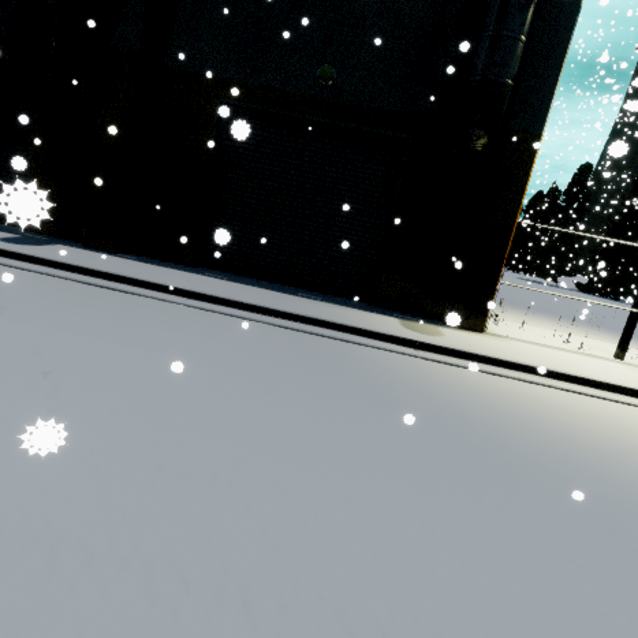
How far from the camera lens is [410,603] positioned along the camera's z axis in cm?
309

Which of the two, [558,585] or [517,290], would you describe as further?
[517,290]

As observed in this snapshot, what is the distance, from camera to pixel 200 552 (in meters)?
3.08

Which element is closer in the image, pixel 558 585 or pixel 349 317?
pixel 558 585

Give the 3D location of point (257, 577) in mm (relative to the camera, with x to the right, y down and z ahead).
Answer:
(-422, 1742, 3005)

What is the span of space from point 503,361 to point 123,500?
801 centimetres

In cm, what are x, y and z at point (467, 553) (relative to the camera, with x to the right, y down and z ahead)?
(121, 191, 369)

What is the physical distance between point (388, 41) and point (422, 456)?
32.7ft

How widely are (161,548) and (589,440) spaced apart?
628 cm

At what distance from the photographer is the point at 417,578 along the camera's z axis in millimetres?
3314

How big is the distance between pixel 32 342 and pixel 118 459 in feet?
9.90

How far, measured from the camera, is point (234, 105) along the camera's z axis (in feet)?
36.9

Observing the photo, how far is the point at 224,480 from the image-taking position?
12.8ft

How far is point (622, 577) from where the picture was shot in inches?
152

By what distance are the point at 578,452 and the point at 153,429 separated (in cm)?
555

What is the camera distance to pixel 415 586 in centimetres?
324

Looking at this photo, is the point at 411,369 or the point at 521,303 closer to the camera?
the point at 411,369

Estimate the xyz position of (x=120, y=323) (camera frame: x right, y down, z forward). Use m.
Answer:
(-3.34, 0.07, 7.23)

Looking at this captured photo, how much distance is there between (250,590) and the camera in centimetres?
287

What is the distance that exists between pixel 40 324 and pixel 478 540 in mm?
6362

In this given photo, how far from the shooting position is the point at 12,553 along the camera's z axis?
2725 millimetres

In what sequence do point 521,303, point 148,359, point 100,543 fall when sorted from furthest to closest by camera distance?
point 521,303 → point 148,359 → point 100,543

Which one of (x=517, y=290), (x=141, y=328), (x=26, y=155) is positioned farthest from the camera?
(x=517, y=290)
